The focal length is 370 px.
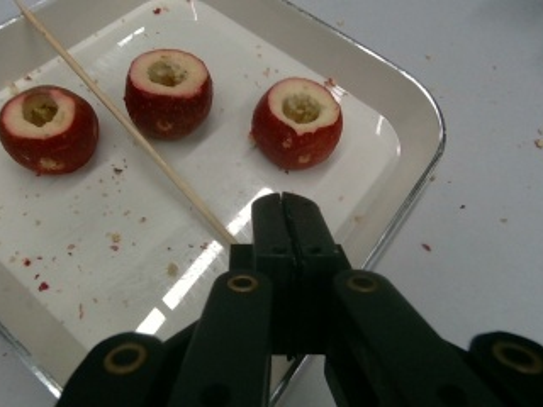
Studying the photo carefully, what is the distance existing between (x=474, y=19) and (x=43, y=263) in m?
0.228

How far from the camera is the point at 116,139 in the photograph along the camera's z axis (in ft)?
0.423

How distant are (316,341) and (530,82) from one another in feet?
0.576

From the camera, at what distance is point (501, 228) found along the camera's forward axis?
0.141 meters

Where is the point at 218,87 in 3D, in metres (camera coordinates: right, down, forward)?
(-0.022, -0.047, 0.147)

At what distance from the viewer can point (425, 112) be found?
0.140 m

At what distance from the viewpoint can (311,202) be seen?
0.095 meters

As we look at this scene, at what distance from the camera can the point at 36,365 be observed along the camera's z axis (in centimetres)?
8.0

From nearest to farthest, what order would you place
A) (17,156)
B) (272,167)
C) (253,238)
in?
(253,238)
(17,156)
(272,167)

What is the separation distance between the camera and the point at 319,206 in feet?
0.427

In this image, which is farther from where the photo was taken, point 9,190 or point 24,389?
point 9,190

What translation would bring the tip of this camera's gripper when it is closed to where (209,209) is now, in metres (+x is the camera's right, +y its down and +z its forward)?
(-0.022, -0.005, 0.009)

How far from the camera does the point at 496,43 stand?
0.629 feet

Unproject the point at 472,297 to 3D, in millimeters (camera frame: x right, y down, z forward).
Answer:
(66, 31, 127)

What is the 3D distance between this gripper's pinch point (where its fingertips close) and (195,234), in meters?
0.026

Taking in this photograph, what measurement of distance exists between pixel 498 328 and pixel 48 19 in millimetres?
194

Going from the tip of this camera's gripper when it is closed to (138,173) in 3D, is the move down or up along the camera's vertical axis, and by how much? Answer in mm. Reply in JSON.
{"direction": "up", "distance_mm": 18}

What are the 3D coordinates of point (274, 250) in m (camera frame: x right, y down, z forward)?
(0.000, 0.010, 0.078)

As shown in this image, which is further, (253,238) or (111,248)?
(111,248)

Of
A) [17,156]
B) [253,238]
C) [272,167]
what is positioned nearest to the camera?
[253,238]

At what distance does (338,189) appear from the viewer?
0.135 metres

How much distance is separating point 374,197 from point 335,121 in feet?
0.106

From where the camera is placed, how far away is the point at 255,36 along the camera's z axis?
16.4cm

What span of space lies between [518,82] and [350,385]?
17.7 cm

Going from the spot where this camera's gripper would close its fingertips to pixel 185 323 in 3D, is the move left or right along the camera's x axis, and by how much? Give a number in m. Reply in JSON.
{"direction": "left", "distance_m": 0.026}

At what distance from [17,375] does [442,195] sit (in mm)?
150

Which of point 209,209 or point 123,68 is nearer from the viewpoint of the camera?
point 209,209
